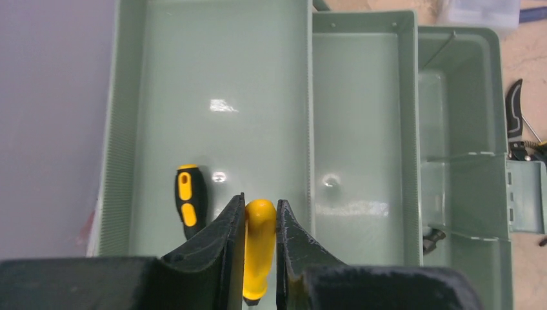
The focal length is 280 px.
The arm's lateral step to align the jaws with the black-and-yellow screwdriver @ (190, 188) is 6 cm left.
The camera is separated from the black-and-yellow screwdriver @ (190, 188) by 22 cm.
